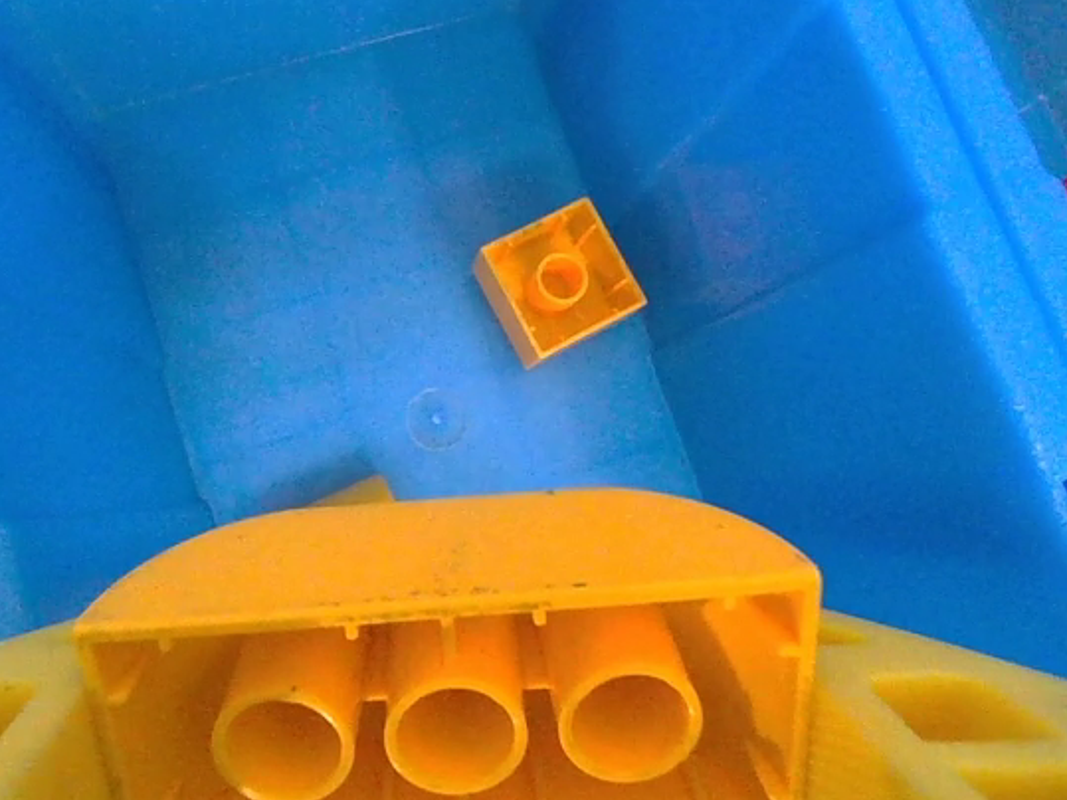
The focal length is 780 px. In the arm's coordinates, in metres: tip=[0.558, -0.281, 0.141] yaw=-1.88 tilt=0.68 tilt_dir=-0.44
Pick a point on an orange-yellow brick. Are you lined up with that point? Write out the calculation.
Orange-yellow brick: pixel (446, 636)
Where the gripper would land if lowered straight down: (456, 642)
Offset right in the image ≈ -0.003 m
Offset up in the image ≈ 0.003 m
Image right, in the arm's axes = (cos(yaw), sin(yaw)) = (cos(-1.88), sin(-1.88)) = (-0.304, -0.953)
Image up, in the arm's axes = (-sin(yaw), cos(yaw)) = (0.953, -0.304)
Move = offset right · image right + offset up · image up = -0.003 · (-0.304, -0.953) + 0.003 · (0.953, -0.304) = (0.004, 0.002) m
New position = tip + move = (0.558, -0.281) + (0.004, 0.002) = (0.562, -0.279) m
Distance to move = √(0.004² + 0.002²) = 0.004 m
Lined up (within 0.02 m)? 0.004 < 0.02, so yes
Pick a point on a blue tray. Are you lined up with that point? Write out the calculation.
Blue tray: pixel (0, 270)
Where the gripper would land if lowered straight down: (456, 642)
Offset right in the image ≈ -0.067 m
Offset up in the image ≈ 0.052 m
Image right, in the arm's axes = (cos(yaw), sin(yaw)) = (cos(-1.88), sin(-1.88)) = (-0.304, -0.953)
Image up, in the arm's axes = (-sin(yaw), cos(yaw)) = (0.953, -0.304)
Move = offset right · image right + offset up · image up = -0.067 · (-0.304, -0.953) + 0.052 · (0.953, -0.304) = (0.070, 0.048) m
New position = tip + move = (0.558, -0.281) + (0.070, 0.048) = (0.628, -0.233) m
Distance to move = √(0.070² + 0.048²) = 0.085 m
Lined up (within 0.02 m)? 0.085 ≥ 0.02, so no
